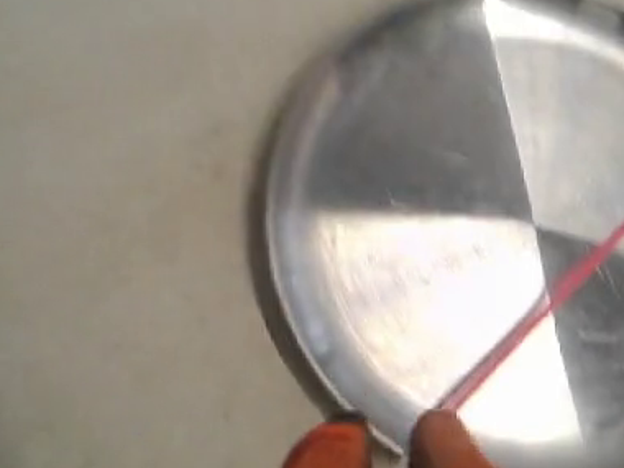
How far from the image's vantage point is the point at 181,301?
1.150ft

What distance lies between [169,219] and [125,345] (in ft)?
0.188

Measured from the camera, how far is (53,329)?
342 mm

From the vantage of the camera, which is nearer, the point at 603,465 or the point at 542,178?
the point at 603,465

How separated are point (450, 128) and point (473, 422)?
13.9 cm

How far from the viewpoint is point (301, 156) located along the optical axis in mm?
358

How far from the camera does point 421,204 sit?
375 mm

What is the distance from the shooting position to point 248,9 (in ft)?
1.288

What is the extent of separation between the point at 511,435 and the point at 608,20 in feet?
0.707

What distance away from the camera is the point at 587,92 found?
0.401m

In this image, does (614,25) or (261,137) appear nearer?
(261,137)

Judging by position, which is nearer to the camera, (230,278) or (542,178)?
(230,278)

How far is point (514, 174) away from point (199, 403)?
7.11 inches

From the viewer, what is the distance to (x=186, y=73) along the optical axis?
0.380 metres

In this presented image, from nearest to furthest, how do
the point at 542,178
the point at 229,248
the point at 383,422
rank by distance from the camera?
the point at 383,422
the point at 229,248
the point at 542,178

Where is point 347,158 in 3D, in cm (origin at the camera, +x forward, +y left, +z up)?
(36.9, -1.6, 3.4)

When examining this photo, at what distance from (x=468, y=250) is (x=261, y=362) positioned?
0.355 feet

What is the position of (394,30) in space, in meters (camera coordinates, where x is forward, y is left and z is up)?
(0.393, -0.040, 0.099)

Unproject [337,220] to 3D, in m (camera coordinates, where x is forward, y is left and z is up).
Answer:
(0.364, -0.011, 0.006)

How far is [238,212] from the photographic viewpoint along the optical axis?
0.364 metres

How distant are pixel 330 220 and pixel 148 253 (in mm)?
80

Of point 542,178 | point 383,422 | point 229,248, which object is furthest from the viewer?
point 542,178

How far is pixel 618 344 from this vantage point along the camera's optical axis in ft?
1.209
